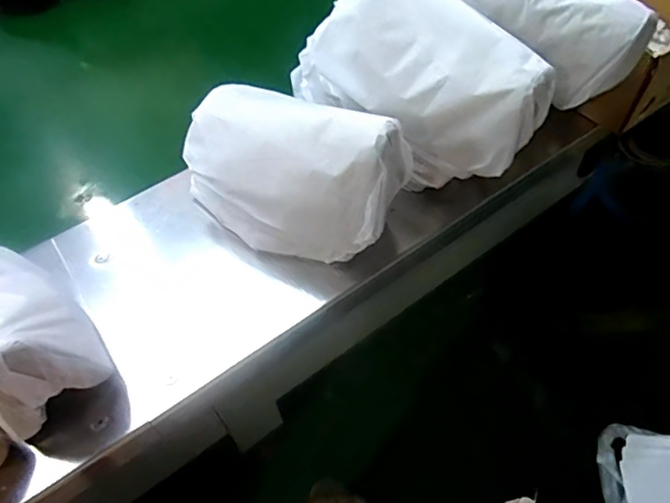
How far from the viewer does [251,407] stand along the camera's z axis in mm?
915

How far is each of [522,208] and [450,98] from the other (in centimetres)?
69.6

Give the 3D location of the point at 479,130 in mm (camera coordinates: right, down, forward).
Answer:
(119, -99, 432)

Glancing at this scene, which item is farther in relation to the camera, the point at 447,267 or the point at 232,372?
the point at 447,267

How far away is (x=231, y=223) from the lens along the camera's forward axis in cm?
51.0

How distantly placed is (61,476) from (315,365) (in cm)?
58.0

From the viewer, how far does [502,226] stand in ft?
3.524

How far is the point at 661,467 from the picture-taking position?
24.06 inches

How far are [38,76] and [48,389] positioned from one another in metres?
0.561

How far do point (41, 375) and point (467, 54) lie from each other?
400 millimetres

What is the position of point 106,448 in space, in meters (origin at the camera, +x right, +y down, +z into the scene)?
(-0.177, 0.153, 0.407)

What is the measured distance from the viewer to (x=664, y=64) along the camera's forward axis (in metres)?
0.511

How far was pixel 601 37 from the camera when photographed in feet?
1.387

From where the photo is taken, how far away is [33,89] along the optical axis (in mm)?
756

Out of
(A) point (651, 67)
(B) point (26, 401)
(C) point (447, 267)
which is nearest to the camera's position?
(B) point (26, 401)

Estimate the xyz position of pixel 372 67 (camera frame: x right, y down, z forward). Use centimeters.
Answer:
(3.3, -16.0, 45.8)

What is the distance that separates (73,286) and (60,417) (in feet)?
0.433

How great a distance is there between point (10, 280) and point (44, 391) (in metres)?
0.107

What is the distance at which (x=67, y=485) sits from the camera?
15.91 inches

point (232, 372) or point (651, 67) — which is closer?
point (232, 372)

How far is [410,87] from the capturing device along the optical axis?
0.448 meters

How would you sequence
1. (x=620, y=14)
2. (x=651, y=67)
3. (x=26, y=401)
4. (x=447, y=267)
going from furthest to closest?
1. (x=447, y=267)
2. (x=651, y=67)
3. (x=620, y=14)
4. (x=26, y=401)

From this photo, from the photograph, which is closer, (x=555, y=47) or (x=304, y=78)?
(x=555, y=47)
